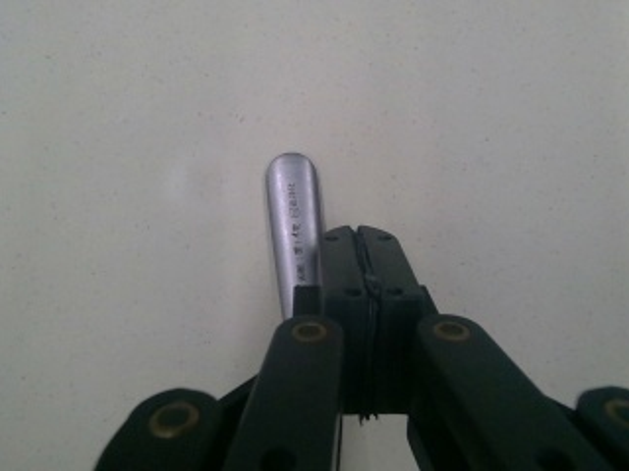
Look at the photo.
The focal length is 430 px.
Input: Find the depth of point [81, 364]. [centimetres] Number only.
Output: 11.3
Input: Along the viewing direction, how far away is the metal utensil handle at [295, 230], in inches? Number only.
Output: 4.6
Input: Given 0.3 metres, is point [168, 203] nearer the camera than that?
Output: Yes
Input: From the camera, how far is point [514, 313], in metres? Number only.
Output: 0.116
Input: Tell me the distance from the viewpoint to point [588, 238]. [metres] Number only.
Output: 0.118
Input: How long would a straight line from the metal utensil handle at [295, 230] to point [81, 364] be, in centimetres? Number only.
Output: 6.7
